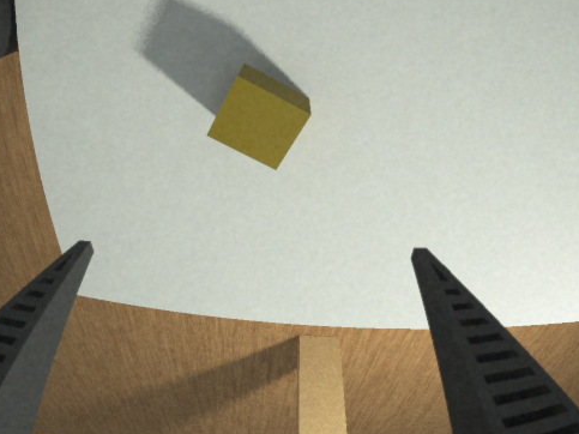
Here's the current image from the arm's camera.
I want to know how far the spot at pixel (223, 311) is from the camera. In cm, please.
Its depth is about 40.0 centimetres.

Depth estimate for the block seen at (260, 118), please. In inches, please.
Maybe 9.5 inches.

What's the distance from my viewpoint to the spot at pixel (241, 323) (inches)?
Roughly 73.5 inches from the viewpoint.

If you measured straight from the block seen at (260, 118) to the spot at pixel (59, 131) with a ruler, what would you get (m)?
My estimate is 0.182 metres.

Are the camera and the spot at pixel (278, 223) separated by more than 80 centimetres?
no

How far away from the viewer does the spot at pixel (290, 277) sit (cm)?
Around 36.9 centimetres.

